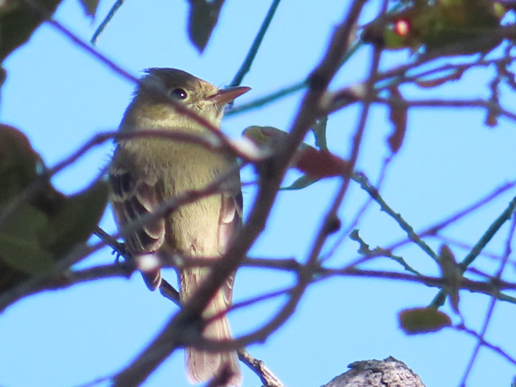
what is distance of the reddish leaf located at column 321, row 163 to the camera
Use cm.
It's about 48.8 centimeters away.
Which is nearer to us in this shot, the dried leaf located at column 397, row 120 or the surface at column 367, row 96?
It looks like the surface at column 367, row 96 is nearer.
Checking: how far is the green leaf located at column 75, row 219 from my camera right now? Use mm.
463 millimeters.
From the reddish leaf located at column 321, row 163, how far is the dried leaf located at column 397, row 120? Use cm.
Just about 3.7 centimeters.
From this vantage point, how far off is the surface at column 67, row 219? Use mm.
Its depth is about 464 millimeters.
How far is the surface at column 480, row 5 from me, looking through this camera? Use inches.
Its depth is about 18.0 inches.
